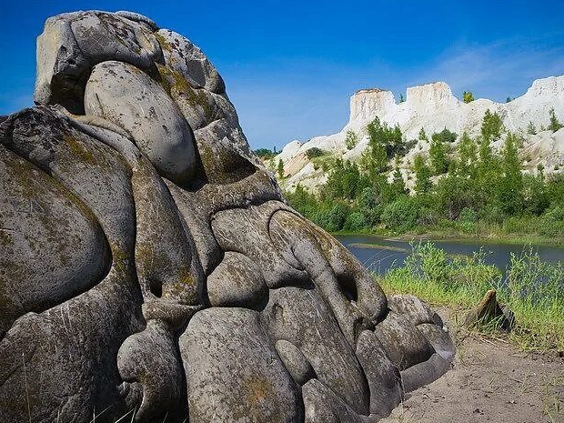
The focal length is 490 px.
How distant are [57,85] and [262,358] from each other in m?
2.77

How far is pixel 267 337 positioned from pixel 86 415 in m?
1.42

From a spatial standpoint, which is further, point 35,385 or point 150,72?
point 150,72

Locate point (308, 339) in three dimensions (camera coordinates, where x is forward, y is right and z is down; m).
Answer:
(3.92, 0.22, 1.04)

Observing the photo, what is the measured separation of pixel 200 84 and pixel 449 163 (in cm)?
5053

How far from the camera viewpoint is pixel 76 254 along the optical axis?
297 cm

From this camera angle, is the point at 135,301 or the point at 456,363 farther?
the point at 456,363

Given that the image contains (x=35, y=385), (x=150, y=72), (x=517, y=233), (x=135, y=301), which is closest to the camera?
(x=35, y=385)

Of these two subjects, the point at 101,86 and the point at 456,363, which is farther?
the point at 456,363

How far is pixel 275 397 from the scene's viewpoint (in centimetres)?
327

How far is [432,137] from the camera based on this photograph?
6246cm

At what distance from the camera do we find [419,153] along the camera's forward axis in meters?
59.9

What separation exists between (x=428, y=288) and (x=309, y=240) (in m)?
4.15

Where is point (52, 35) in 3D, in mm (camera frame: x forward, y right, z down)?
(4111, -1829, -1399)

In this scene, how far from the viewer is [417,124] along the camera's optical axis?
254 ft

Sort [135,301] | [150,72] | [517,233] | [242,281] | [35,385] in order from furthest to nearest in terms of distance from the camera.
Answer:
[517,233] → [150,72] → [242,281] → [135,301] → [35,385]

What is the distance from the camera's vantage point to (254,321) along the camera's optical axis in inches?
145

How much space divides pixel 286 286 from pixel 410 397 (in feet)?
5.11

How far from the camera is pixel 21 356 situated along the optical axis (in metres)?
2.53

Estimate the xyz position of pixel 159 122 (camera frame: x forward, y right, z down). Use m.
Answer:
(4.07, -0.98, -0.72)

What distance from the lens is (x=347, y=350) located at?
162 inches

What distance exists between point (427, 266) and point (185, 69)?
582 cm

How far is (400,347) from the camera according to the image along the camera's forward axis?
15.2ft
